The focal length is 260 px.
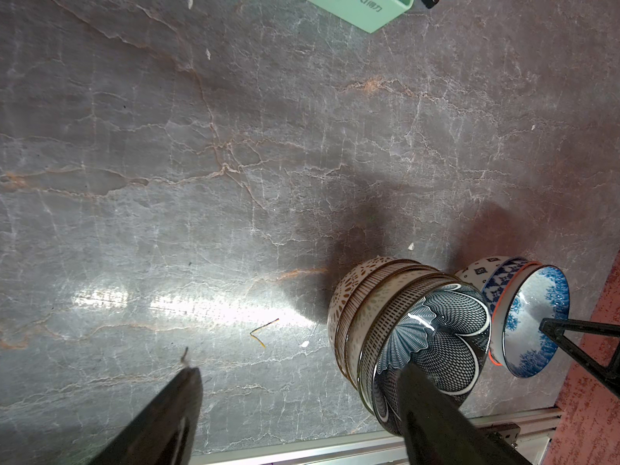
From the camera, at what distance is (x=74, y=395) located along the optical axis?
0.607ft

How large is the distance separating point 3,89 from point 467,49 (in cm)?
38.4

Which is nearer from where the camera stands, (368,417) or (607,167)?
(368,417)

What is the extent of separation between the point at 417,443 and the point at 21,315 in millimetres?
236

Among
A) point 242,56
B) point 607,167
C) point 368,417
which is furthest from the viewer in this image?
point 607,167

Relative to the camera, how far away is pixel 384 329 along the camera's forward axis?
0.17 m

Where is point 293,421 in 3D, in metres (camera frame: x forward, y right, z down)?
(0.285, -0.018, 0.192)

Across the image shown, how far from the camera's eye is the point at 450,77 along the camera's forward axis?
0.922 ft

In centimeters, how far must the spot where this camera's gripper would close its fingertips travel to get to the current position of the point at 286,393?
20.8

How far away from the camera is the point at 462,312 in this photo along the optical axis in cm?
21.8

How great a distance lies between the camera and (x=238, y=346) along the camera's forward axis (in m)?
0.24

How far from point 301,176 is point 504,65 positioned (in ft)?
0.93

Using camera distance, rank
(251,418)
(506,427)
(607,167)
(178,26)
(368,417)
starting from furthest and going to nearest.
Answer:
1. (506,427)
2. (607,167)
3. (368,417)
4. (251,418)
5. (178,26)

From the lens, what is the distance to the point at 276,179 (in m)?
0.22

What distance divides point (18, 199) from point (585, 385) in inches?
39.16

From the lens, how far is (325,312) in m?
0.27

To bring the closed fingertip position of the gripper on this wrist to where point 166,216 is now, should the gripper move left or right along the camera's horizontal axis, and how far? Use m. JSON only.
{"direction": "left", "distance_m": 0.102}

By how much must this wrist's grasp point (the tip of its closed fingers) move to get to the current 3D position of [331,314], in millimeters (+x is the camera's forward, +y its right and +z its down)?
(125, 22, 14)

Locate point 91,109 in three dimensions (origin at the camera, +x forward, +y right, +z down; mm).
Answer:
(157, -137, -72)

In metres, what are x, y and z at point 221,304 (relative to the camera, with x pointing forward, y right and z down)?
(0.221, -0.076, 0.057)

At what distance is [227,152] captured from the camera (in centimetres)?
19.8

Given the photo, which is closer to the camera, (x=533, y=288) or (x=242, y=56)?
(x=242, y=56)

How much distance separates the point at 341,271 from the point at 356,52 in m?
0.19

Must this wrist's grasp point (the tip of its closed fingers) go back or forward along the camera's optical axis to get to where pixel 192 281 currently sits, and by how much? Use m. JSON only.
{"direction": "forward", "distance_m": 0.111}

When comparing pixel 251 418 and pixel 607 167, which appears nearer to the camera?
pixel 251 418

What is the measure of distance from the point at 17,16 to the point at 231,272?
0.19 m

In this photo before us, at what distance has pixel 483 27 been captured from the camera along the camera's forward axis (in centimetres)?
28.8
